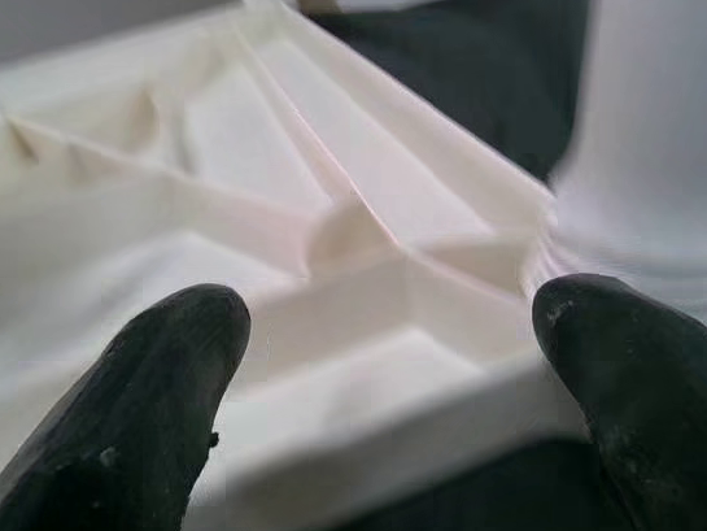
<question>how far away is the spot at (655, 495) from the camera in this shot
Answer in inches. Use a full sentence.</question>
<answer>Measured from the camera, the spot at (655, 495) is 2.7 inches away.</answer>
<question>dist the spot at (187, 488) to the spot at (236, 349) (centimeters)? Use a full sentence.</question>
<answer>The straight-line distance between the spot at (187, 488) and the spot at (236, 349) is 2.6 centimeters.</answer>
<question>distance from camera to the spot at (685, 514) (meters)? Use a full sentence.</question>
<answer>The estimated depth of the spot at (685, 514) from the camera is 0.065 meters.</answer>
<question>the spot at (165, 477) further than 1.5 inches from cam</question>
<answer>Yes</answer>
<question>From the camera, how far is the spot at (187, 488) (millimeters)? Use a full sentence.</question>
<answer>The camera is separated from the spot at (187, 488) by 76 millimeters.</answer>
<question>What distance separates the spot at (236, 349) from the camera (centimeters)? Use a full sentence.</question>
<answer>From the lens, the spot at (236, 349) is about 9.6 centimeters away.</answer>
